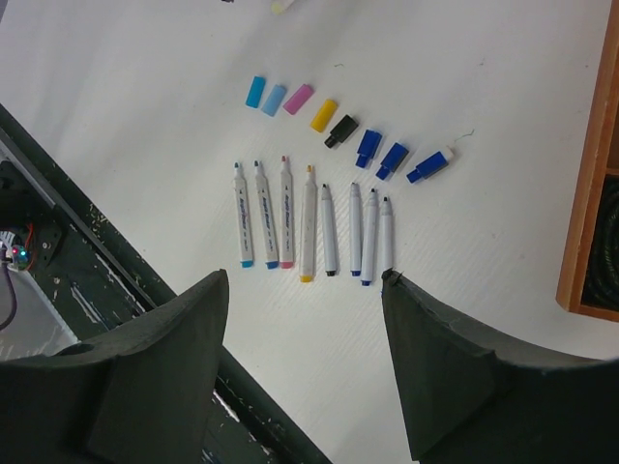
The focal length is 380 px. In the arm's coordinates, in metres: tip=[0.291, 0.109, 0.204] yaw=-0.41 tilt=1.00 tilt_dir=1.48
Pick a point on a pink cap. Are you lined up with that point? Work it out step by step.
Pink cap: pixel (302, 96)
Going straight down, the gripper lands at: (404, 260)
Gap right in the image ≈ -0.095 m
Gap up in the image ≈ 0.157 m
Image right, in the arm's axes = (cos(yaw), sin(yaw)) = (cos(-0.41), sin(-0.41)) = (0.917, -0.399)
Image up, in the arm's axes = (-sin(yaw), cos(yaw)) = (0.399, 0.917)
Move = gap right · image right + gap up · image up = -0.095 · (0.917, -0.399) + 0.157 · (0.399, 0.917) = (-0.024, 0.182) m
New position = tip + move = (0.291, 0.109) + (-0.024, 0.182) = (0.267, 0.291) m
Length of the move = √((-0.024)² + 0.182²) = 0.184 m
Lined up (within 0.02 m)? 0.184 ≥ 0.02, so no
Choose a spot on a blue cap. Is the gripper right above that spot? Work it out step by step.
Blue cap: pixel (256, 89)
Going straight down, the gripper lands at: (404, 260)
Gap right in the image ≈ -0.147 m
Gap up in the image ≈ 0.174 m
Image right, in the arm's axes = (cos(yaw), sin(yaw)) = (cos(-0.41), sin(-0.41)) = (0.917, -0.399)
Image up, in the arm's axes = (-sin(yaw), cos(yaw)) = (0.399, 0.917)
Move = gap right · image right + gap up · image up = -0.147 · (0.917, -0.399) + 0.174 · (0.399, 0.917) = (-0.065, 0.218) m
New position = tip + move = (0.291, 0.109) + (-0.065, 0.218) = (0.226, 0.327) m
Length of the move = √((-0.065)² + 0.218²) = 0.227 m
Lined up (within 0.02 m)? 0.227 ≥ 0.02, so no
